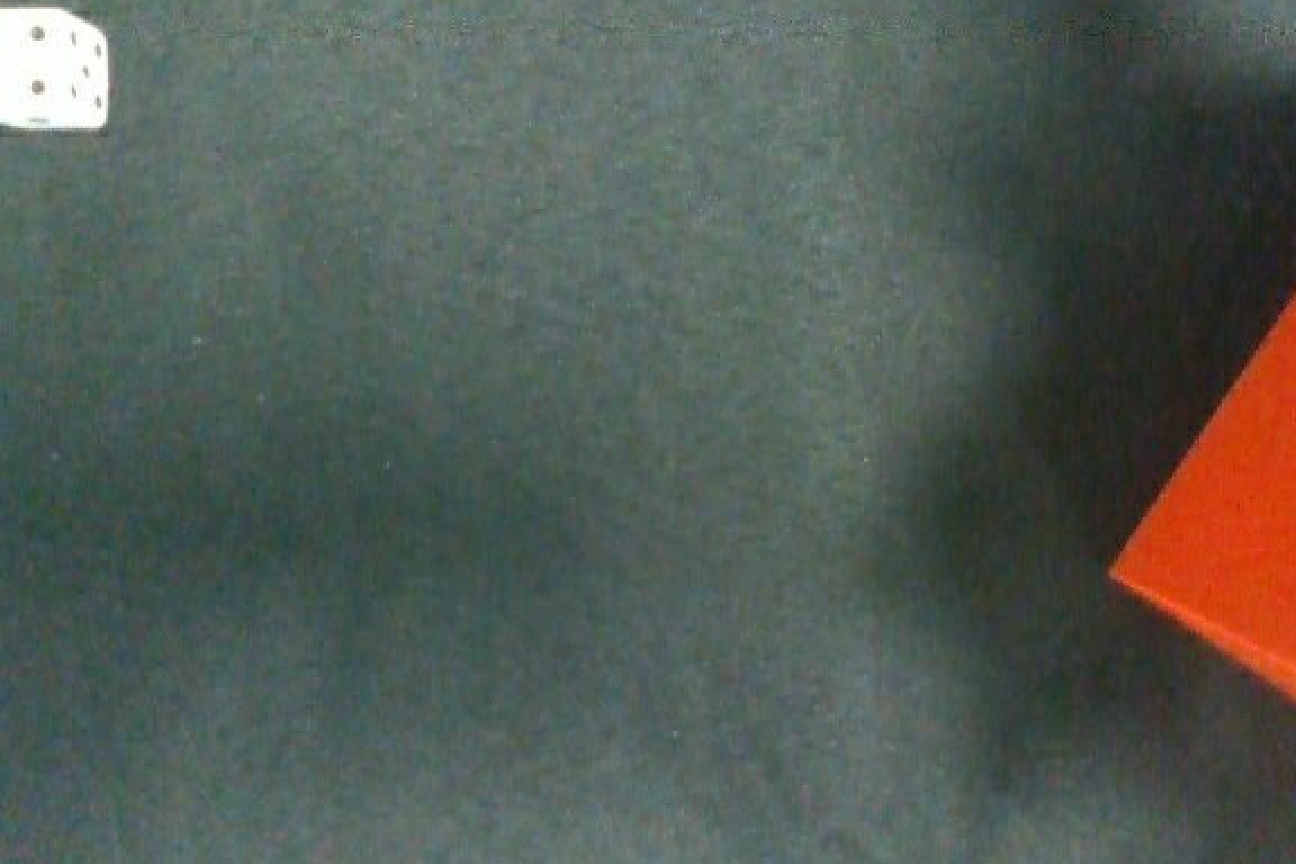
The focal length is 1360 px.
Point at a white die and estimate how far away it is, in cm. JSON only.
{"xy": [50, 70], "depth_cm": 21.8}
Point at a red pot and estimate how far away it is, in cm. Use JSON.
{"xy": [1292, 509], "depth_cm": 17.9}
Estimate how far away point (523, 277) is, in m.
0.232
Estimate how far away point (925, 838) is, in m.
0.229
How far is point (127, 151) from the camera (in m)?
0.233
